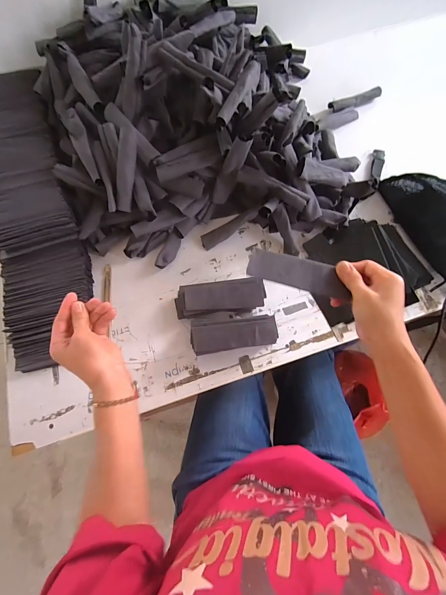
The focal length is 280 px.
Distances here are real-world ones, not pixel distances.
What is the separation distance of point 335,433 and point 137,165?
666 mm

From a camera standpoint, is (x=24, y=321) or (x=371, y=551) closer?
(x=371, y=551)

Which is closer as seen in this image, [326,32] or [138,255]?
[138,255]

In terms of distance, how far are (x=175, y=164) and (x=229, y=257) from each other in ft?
0.70

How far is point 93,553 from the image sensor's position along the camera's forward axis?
29.9 centimetres

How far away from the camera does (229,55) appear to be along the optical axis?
53.8 centimetres

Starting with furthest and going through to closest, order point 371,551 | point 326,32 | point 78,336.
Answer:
point 326,32
point 78,336
point 371,551

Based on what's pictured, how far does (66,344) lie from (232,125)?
513 mm

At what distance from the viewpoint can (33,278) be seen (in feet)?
1.78

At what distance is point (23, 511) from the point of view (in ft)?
3.64

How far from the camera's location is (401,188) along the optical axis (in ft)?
2.06

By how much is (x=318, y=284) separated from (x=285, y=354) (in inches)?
7.46

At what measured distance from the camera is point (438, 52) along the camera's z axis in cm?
96.9

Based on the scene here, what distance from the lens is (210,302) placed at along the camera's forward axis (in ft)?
1.78

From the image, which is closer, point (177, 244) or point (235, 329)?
point (235, 329)

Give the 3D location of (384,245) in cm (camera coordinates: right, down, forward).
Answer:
(32.3, -10.5, 56.0)

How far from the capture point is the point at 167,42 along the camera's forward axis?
52.6 cm

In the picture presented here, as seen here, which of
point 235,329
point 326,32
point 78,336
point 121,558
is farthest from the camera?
point 326,32

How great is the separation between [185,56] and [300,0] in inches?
43.63

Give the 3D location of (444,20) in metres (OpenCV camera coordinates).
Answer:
(0.792, -0.992, 1.005)

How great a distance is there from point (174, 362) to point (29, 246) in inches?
14.31

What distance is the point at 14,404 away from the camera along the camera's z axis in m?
0.51

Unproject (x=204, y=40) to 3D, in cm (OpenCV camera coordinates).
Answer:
(-4.1, -58.5, 64.0)
